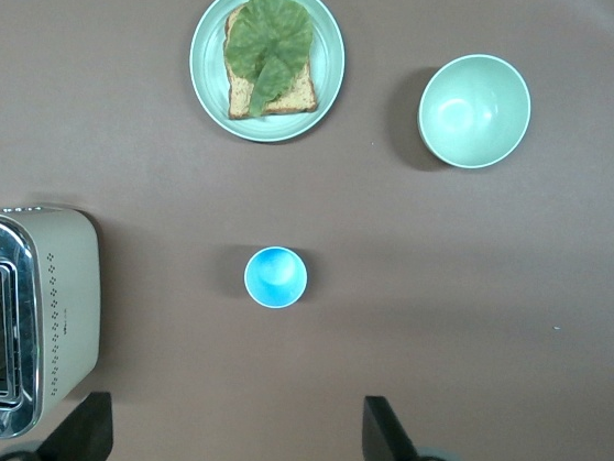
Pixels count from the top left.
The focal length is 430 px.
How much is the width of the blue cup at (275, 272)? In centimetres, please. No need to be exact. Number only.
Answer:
8
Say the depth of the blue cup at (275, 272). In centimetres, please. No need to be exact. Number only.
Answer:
60
